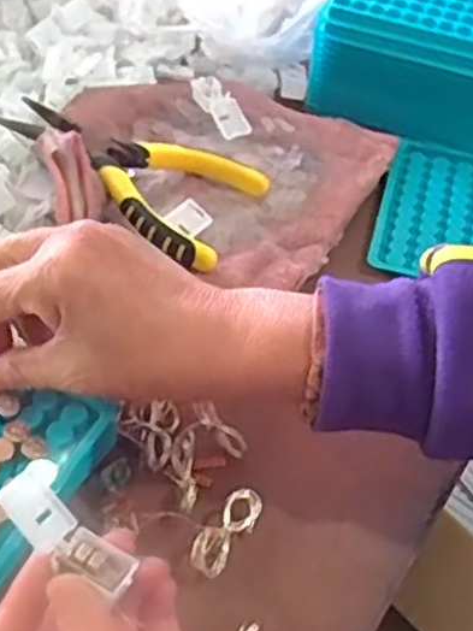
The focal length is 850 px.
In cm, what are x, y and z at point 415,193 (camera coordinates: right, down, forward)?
(11.5, -7.8, 55.9)

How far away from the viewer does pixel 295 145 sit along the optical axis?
572 mm

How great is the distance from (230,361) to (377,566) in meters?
0.120

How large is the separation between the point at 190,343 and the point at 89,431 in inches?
2.79

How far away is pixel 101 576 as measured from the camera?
0.949ft

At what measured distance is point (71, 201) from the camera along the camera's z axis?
1.426 ft

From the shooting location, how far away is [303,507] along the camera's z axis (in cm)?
39.3

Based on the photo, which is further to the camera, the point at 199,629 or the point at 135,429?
the point at 135,429

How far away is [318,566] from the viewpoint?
14.69 inches

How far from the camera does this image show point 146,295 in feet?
1.117

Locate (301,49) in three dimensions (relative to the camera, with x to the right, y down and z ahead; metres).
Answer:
(0.046, -0.186, 0.620)

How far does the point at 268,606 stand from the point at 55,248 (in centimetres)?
17.4

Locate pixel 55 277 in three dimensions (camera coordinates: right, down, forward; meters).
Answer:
(-0.070, -0.014, 0.333)

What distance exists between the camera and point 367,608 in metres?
0.361

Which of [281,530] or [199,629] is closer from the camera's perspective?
[199,629]

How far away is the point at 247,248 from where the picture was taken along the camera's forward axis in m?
0.496

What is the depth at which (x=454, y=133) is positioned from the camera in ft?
1.907

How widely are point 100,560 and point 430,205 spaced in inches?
13.65

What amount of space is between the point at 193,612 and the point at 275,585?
0.039m

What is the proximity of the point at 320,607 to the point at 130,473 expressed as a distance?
106mm
